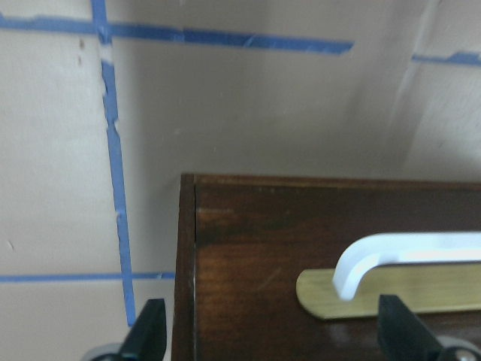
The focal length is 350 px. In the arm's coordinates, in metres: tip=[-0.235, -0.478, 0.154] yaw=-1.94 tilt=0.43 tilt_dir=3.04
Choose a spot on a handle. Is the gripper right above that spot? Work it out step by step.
Handle: pixel (391, 256)
Spot straight below the gripper: (233, 152)
Offset right in the picture ≈ 0.077 m
Offset up in the picture ≈ -0.009 m
Picture right, in the arm's axes = (cos(yaw), sin(yaw)) = (cos(-1.94), sin(-1.94)) = (-0.361, -0.933)
Picture up, in the arm's axes = (-sin(yaw), cos(yaw)) = (0.933, -0.361)
Move = offset right × picture right + offset up × picture up = 0.077 × (-0.361, -0.933) + (-0.009) × (0.933, -0.361) = (-0.036, -0.069) m
New position = tip + move = (-0.235, -0.478) + (-0.036, -0.069) = (-0.271, -0.547) m
Distance to move = √((-0.036)² + (-0.069)²) = 0.078 m
Lined up (within 0.02 m)? 0.078 ≥ 0.02, so no
